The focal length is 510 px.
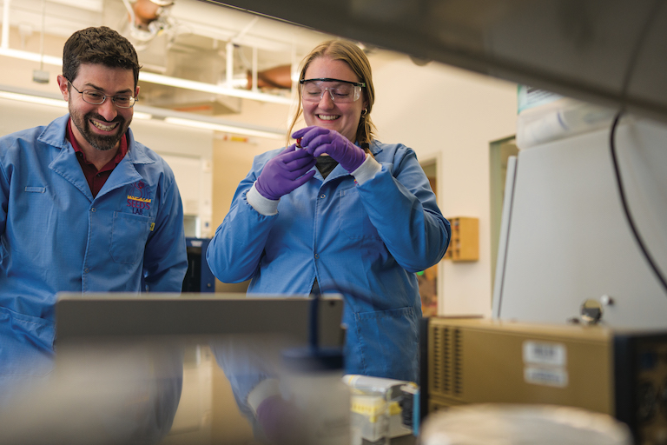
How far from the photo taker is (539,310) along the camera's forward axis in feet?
2.66

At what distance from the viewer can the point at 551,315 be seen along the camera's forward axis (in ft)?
2.59

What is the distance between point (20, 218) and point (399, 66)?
5.17m

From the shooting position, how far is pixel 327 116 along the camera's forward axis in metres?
1.43

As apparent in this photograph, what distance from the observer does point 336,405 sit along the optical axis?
52 cm

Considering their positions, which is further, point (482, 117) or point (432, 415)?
point (482, 117)

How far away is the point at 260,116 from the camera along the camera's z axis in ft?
22.0

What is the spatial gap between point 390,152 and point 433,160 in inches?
162

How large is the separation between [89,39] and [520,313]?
1.37 metres

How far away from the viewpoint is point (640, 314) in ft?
2.15

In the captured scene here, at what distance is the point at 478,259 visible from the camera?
15.3ft

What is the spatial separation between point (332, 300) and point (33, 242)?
1123 mm

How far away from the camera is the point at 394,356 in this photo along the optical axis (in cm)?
129

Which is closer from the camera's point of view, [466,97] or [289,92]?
[466,97]

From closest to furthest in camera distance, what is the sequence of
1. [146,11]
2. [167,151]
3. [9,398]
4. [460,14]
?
[460,14]
[9,398]
[146,11]
[167,151]

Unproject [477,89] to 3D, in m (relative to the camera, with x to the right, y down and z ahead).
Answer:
(1.34, -1.24, 4.80)

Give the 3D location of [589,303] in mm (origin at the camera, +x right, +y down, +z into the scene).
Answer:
(366, 116, 721)

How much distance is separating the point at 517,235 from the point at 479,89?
13.9ft

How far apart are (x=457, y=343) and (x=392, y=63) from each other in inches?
229

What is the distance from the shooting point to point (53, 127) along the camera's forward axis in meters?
1.58

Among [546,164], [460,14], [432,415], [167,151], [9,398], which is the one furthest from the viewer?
[167,151]

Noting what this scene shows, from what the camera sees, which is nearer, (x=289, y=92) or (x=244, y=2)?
(x=244, y=2)

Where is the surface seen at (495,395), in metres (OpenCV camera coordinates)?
(0.19, 0.20, 0.59)
